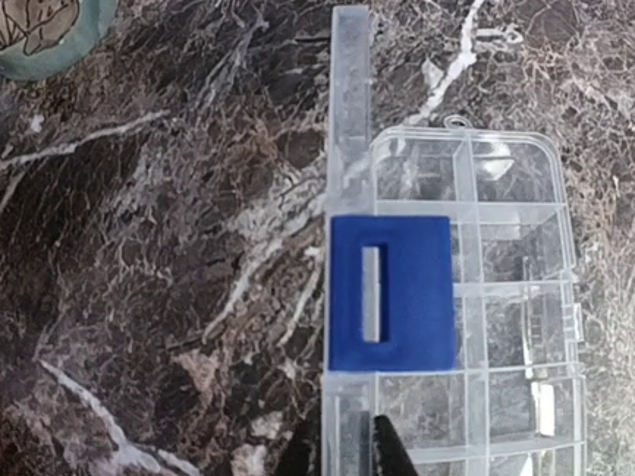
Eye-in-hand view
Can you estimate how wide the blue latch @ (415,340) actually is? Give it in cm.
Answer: Close to 1.9 centimeters.
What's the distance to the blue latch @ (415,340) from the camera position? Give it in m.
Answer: Close to 0.071 meters.
